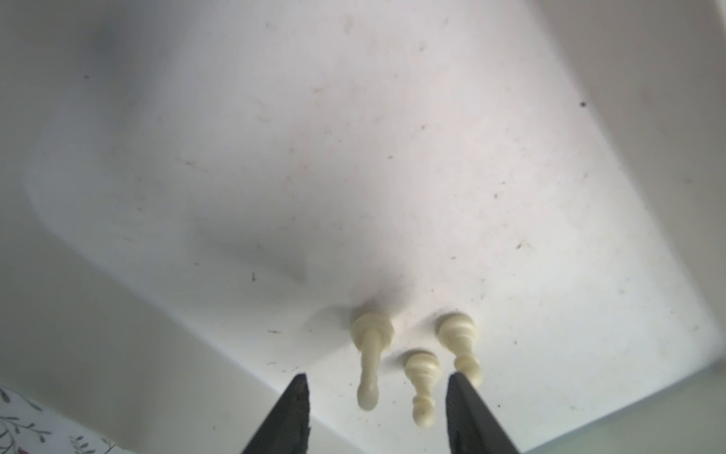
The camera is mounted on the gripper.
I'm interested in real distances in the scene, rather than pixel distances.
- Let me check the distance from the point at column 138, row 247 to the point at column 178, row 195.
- 0.030 m.
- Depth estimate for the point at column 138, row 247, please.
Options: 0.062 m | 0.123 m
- 0.123 m
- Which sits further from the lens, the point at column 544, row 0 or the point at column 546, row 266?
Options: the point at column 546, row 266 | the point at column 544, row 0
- the point at column 546, row 266
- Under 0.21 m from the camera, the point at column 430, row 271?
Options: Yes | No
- Yes
